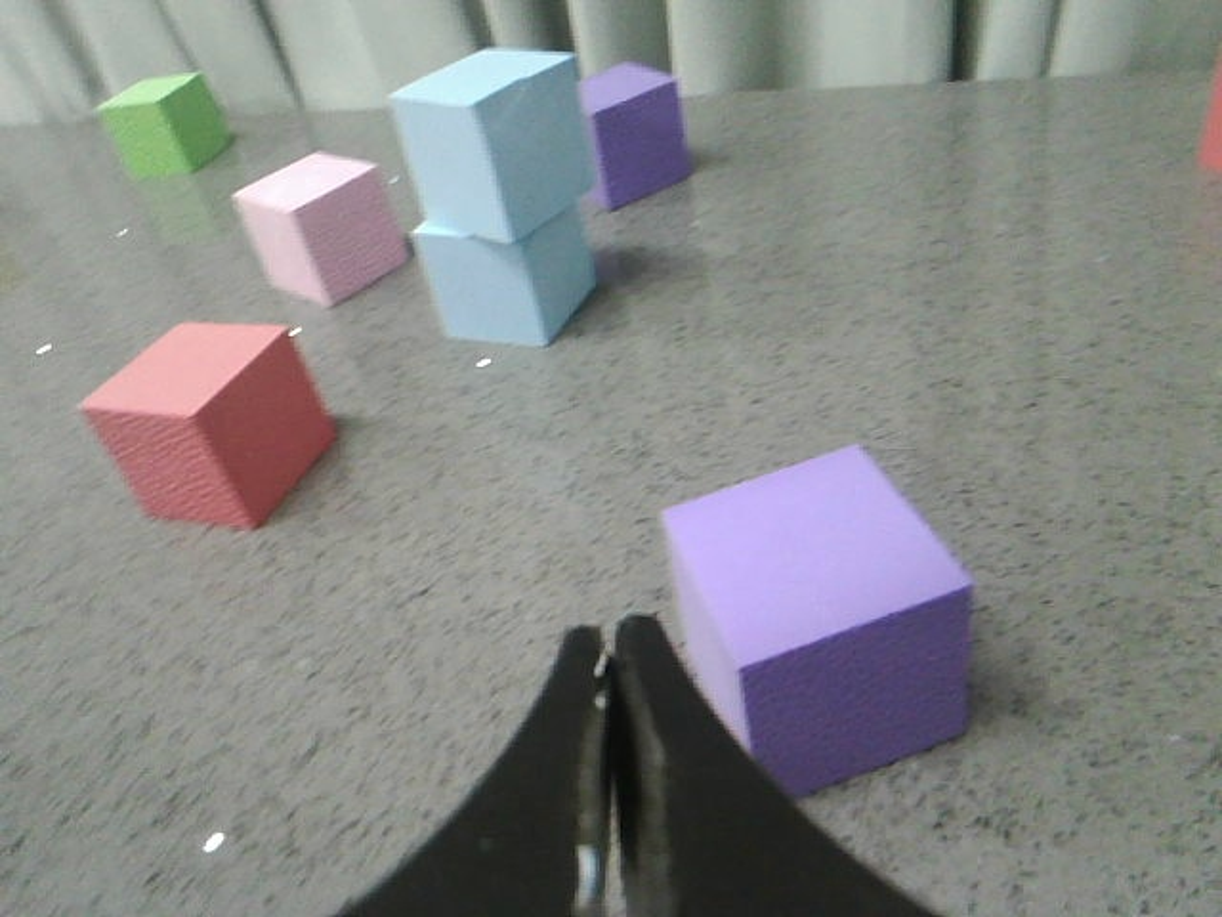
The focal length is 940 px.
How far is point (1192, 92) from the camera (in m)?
0.55
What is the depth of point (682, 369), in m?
0.43
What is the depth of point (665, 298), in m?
0.48
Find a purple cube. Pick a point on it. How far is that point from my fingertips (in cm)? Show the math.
Where the fingertips would meet: at (629, 694), depth ≈ 11.7 cm
Purple cube: at (825, 602), depth ≈ 23.0 cm
Forward = object depth - fingertip depth = 23.0 - 11.7 = 11.3 cm
Right of the fingertips ≈ 5.1 cm
Down from the fingertips ≈ 0.9 cm
Distance = sqrt(forward^2 + right^2 + down^2) = sqrt(11.3^2 + 5.1^2 + 0.9^2) = 12.4 cm
